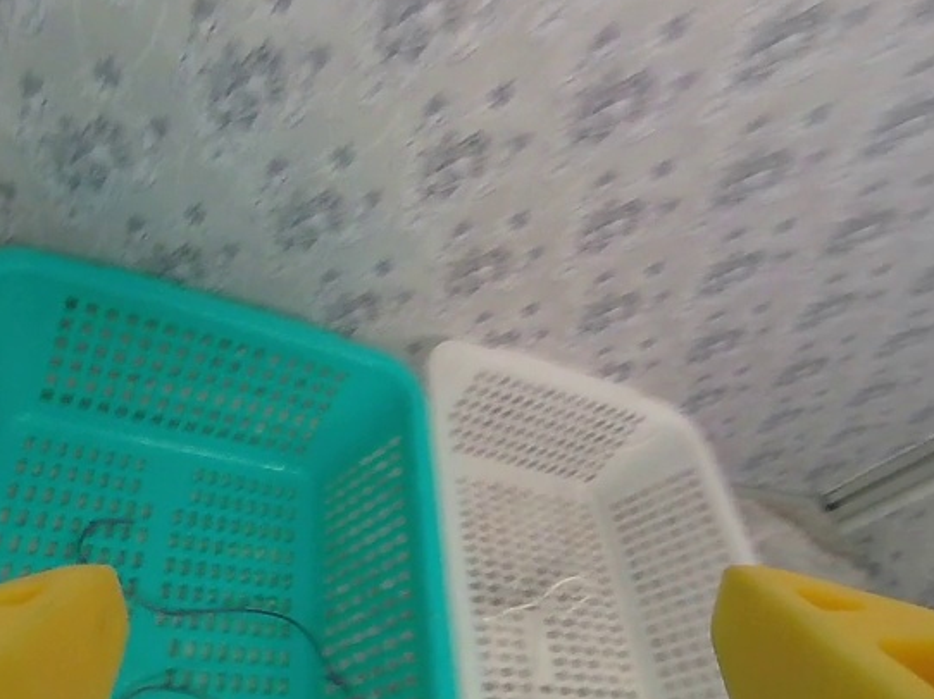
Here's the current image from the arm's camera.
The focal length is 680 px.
fingertips → the teal basket at 80,393 - 365 mm.
